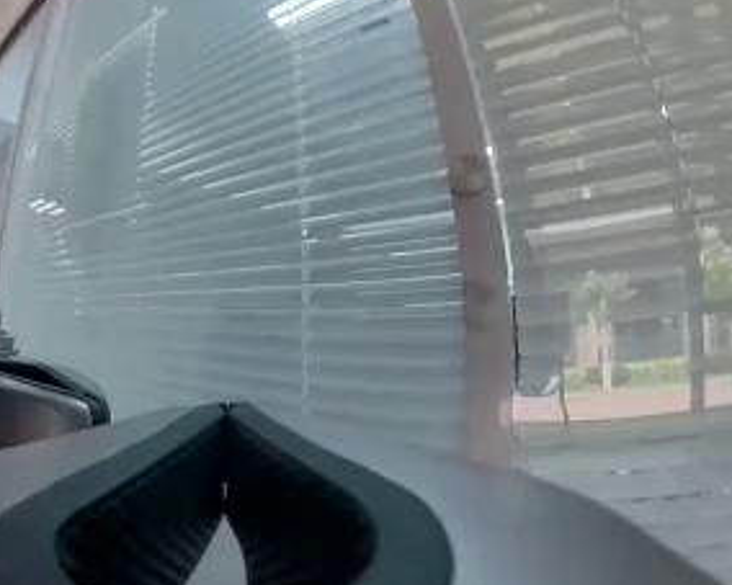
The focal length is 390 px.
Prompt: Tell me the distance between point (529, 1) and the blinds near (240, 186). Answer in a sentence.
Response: It's about 34.6 centimetres.

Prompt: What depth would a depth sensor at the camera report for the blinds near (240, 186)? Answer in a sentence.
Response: I'd estimate 42.3 centimetres.

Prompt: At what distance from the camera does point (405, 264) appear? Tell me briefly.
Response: Roughly 33.6 centimetres from the viewpoint.

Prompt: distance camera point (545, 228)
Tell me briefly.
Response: Roughly 27.9 centimetres from the viewpoint.

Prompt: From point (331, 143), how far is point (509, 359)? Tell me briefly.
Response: Looks like 25.2 centimetres.

